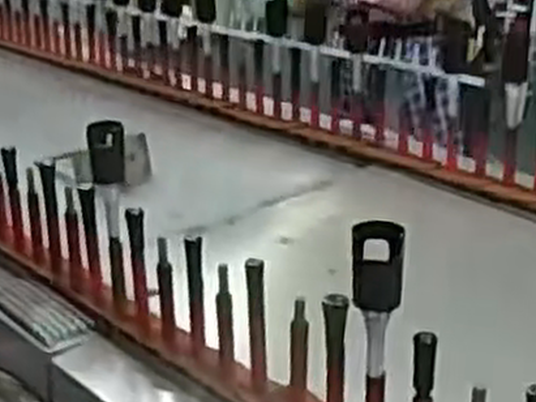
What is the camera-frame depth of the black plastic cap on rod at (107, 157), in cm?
116.6
